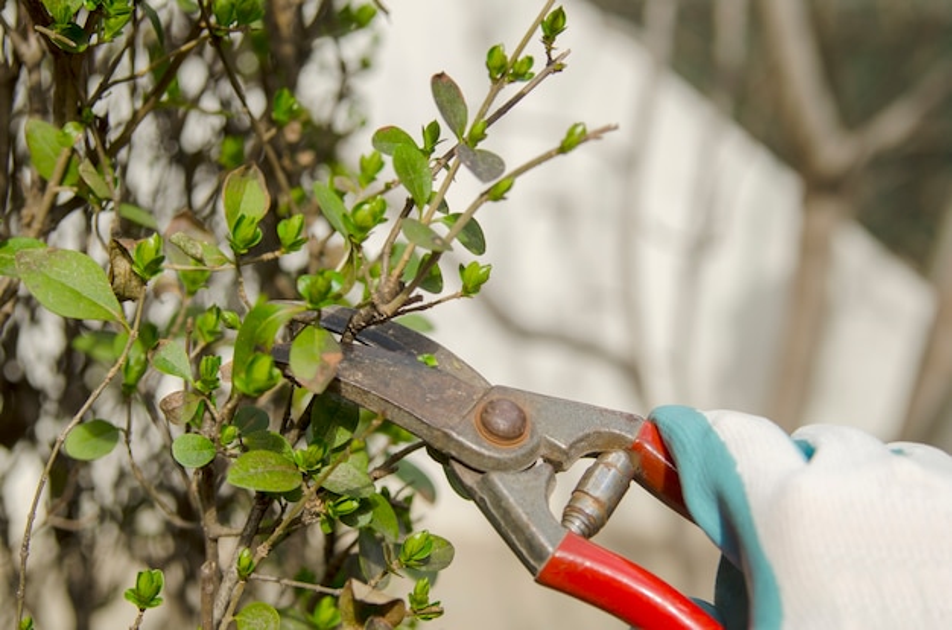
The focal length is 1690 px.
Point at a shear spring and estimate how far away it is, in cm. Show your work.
Location: (598, 493)
Edges: (574, 531), (625, 452)
Size in the image = √((625 - 574)² + (531 - 452)²) = 94 px
Real size ≈ 3.3 cm
Distance = focal length · real size / size in the image = 1690 · 3.3 / 94 = 59.3 cm
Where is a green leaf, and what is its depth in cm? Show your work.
Location: (69, 283)
Edges: (15, 256), (123, 317)
Size in the image = √((123 - 15)² + (317 - 256)²) = 124 px
Real size ≈ 4.0 cm
Distance = focal length · real size / size in the image = 1690 · 4.0 / 124 = 54.5 cm
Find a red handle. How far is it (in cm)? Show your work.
Location: (657, 469)
Edges: (642, 423), (688, 519)
Size in the image = √((688 - 642)² + (519 - 423)²) = 106 px
Real size ≈ 3.8 cm
Distance = focal length · real size / size in the image = 1690 · 3.8 / 106 = 60.6 cm
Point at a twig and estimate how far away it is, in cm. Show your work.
Location: (57, 451)
Edges: (17, 621), (139, 305)
Size in the image = √((139 - 17)² + (621 - 305)²) = 339 px
Real size ≈ 10.7 cm
Distance = focal length · real size / size in the image = 1690 · 10.7 / 339 = 53.3 cm
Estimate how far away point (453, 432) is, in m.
0.570
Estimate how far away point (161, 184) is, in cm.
77.1
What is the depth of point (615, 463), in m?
0.591
